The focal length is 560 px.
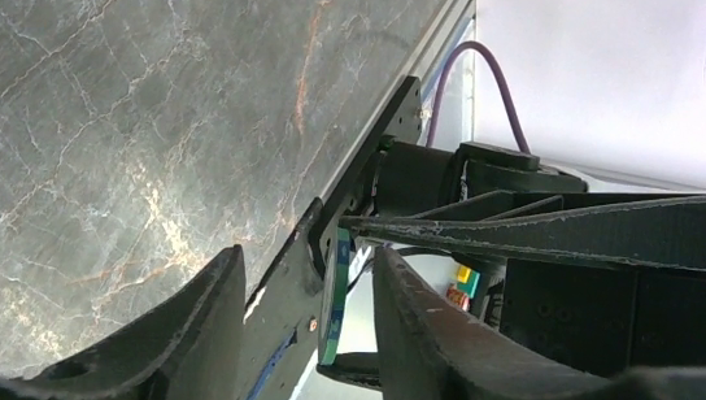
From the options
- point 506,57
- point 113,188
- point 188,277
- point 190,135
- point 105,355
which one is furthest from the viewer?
point 506,57

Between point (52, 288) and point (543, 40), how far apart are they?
60.8 centimetres

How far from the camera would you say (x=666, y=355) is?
169 mm

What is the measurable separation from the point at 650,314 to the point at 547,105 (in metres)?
0.59

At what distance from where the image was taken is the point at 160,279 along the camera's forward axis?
10.06 inches

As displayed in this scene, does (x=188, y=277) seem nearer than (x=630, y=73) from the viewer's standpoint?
Yes

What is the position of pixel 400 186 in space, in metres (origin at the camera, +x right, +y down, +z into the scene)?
(0.035, -0.011, 0.431)

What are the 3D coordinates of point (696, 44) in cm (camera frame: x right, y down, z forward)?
(35.3, -16.1, 59.6)

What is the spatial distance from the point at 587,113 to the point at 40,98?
0.67m

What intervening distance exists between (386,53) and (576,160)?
42.6 cm

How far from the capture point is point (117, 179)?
0.22 metres

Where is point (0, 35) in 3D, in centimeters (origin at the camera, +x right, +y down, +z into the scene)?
(-10.6, -4.9, 16.0)

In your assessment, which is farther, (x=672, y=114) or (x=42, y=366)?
(x=672, y=114)

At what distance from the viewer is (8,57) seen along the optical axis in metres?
0.16

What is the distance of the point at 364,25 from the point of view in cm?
39.4

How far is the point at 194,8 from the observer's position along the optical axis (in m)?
0.23

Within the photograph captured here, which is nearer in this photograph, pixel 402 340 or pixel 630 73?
pixel 402 340

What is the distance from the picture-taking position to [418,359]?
8.0 centimetres

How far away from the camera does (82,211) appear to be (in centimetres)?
20.4

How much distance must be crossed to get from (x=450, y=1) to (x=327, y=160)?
273 mm

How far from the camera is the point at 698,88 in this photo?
62.9 centimetres

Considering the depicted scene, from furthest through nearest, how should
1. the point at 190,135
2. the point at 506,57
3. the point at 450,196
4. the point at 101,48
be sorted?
the point at 506,57
the point at 450,196
the point at 190,135
the point at 101,48

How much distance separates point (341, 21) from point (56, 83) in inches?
8.54
